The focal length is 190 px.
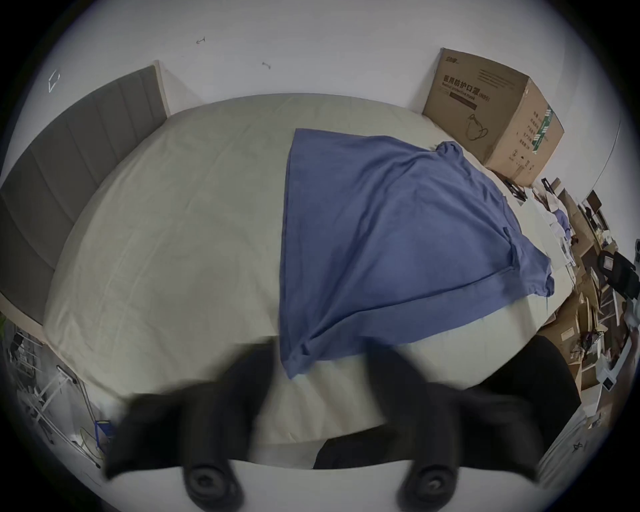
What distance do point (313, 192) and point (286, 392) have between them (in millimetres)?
268

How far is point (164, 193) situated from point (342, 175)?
347mm

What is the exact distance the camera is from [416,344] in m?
0.181

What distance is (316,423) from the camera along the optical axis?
13.5 cm

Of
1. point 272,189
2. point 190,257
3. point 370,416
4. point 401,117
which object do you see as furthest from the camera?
point 401,117

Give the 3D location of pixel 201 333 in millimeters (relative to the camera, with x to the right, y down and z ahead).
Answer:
(-127, 82, 166)

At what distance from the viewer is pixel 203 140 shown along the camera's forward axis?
392 millimetres

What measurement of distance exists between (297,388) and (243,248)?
0.172 m

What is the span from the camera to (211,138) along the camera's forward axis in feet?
1.293

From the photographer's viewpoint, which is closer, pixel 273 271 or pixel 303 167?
pixel 273 271

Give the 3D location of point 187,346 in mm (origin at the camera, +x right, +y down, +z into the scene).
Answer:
(-143, 96, 155)

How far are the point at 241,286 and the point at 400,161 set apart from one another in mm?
415

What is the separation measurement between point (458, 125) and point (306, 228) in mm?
993

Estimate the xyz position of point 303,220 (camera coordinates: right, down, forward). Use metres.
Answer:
(-0.022, -0.049, 0.253)

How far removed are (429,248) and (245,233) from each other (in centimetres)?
26.0

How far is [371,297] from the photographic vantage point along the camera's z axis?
0.201 metres

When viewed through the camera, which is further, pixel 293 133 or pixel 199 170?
pixel 293 133

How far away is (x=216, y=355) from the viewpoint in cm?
15.7

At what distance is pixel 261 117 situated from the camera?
0.480 meters

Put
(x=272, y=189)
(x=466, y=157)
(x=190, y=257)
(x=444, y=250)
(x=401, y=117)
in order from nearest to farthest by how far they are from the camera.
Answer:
(x=190, y=257), (x=444, y=250), (x=272, y=189), (x=466, y=157), (x=401, y=117)

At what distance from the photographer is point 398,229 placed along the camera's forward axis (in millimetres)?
261

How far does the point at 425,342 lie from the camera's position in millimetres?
182

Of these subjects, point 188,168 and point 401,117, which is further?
point 401,117
